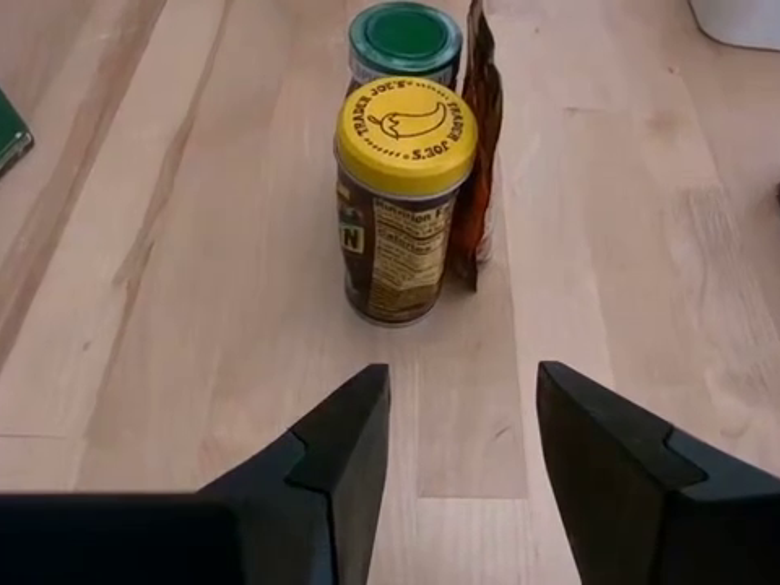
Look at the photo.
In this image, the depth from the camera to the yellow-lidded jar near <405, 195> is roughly 0.17 meters.
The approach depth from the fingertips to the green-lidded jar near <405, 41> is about 0.13 meters.
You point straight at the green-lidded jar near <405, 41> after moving 0.01 meters to the left and 0.08 meters up.
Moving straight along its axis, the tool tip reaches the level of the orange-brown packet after 0.09 meters.
